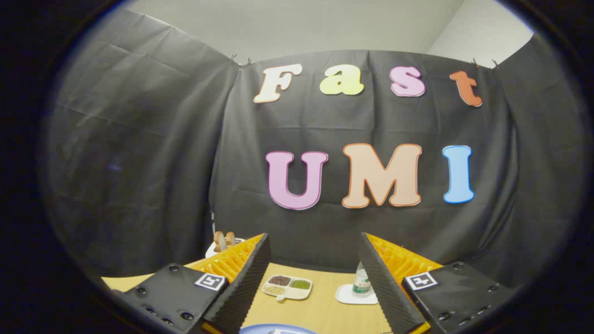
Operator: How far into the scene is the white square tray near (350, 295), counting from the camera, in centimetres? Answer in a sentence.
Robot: It's 45.2 centimeters away.
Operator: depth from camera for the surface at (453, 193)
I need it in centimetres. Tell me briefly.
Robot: 56.3 centimeters or so.
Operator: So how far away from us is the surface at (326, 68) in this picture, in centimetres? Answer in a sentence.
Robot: The surface at (326, 68) sits about 94.5 centimeters away.
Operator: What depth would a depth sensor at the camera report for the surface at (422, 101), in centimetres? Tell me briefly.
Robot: 71.2 centimeters.
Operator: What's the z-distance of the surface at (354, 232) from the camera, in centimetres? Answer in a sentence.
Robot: Its depth is about 71.1 centimeters.
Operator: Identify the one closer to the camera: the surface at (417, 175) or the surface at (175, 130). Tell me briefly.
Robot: the surface at (417, 175)
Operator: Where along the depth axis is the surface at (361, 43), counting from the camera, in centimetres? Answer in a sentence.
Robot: Its depth is about 145.4 centimeters.
